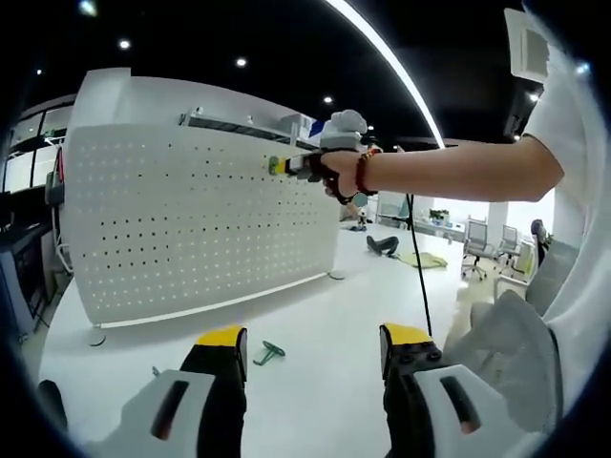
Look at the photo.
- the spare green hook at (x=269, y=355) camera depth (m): 0.284
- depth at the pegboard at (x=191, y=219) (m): 0.331
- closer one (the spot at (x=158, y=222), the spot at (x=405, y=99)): spot at (x=158, y=222)
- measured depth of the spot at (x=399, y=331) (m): 0.092
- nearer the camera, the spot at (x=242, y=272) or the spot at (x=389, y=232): spot at (x=242, y=272)
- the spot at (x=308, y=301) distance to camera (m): 0.485
